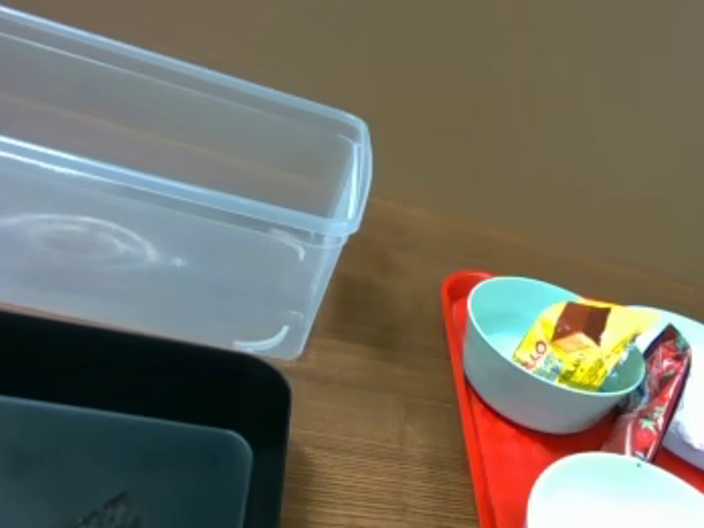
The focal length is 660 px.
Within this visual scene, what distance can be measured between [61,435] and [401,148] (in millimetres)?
390

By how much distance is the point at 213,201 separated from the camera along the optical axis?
323 mm

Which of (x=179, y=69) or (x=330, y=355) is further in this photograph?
(x=179, y=69)

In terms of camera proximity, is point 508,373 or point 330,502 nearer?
point 330,502

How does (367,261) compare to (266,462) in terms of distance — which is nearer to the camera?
(266,462)

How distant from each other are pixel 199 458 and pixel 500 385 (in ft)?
0.55

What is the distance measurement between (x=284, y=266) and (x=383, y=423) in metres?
0.10

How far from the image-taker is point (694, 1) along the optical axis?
0.53m

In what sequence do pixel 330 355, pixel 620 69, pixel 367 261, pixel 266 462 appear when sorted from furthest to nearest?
1. pixel 620 69
2. pixel 367 261
3. pixel 330 355
4. pixel 266 462

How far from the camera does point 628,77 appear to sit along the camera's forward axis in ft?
1.84

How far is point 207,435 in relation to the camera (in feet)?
1.06

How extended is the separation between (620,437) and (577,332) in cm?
6.7

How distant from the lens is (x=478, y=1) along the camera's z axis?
0.54 metres

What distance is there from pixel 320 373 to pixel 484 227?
30.3cm

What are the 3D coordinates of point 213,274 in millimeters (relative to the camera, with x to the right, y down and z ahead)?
(-69, 6, 353)

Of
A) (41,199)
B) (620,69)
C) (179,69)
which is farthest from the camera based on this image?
(620,69)

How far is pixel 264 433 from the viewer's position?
1.047 ft

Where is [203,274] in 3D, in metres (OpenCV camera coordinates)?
(-0.074, 0.006, 0.354)

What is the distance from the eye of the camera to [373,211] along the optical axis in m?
0.60

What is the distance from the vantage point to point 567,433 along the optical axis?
1.241 feet

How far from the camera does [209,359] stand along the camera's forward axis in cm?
31.4

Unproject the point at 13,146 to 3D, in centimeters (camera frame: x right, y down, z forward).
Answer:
(-14.6, -5.1, 32.0)

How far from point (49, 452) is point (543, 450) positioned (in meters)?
0.25
